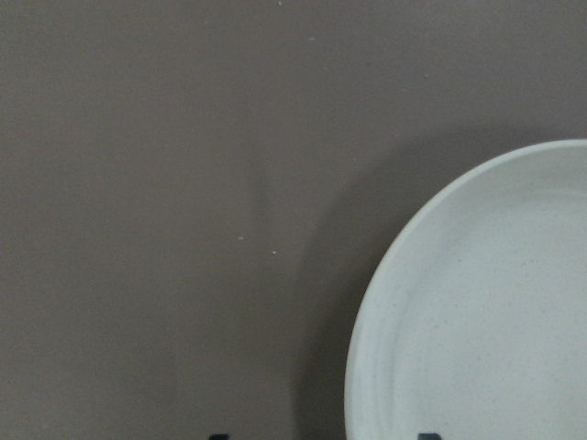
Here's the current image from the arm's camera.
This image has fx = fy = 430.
The range from the camera to the spot at 405,118 is 191 millimetres.
Between the spot at 87,335 and the spot at 534,60, the distance is 233 millimetres.
Relative to the camera, the spot at 367,379 sits at a depth of 170 millimetres.
distance from the spot at 560,294 to the spot at 367,379 is roughly 99 millimetres
Taking depth into account, the spot at 293,312 and the spot at 405,118 are 99 millimetres apart.
Measured from the camera, the spot at 560,294 is 192 millimetres away.
The camera depth at the spot at 174,21 is 183 millimetres.
The spot at 87,335 lies at roughly 177 millimetres from the camera.
